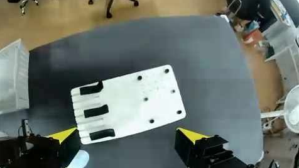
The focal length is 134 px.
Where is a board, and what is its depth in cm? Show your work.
Location: (140, 97)
Edge pixels: (120, 76), (135, 133)
Size in the image = √((135 - 120)² + (133 - 76)²) = 59 px
Physical size ≈ 15.9 cm
Depth = focal length · physical size / size in the image = 134 · 15.9 / 59 = 36.1 cm
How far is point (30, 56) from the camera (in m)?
0.39
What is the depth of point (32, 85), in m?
0.36
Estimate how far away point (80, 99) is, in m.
0.35
